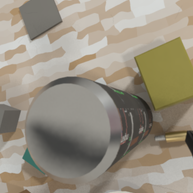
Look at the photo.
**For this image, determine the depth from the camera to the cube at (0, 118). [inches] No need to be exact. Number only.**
10

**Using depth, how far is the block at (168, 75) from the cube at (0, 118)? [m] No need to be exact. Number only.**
0.19

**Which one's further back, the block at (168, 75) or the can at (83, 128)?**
block

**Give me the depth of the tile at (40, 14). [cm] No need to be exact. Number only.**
27

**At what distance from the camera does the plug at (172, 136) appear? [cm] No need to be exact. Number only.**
21

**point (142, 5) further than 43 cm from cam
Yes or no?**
No.

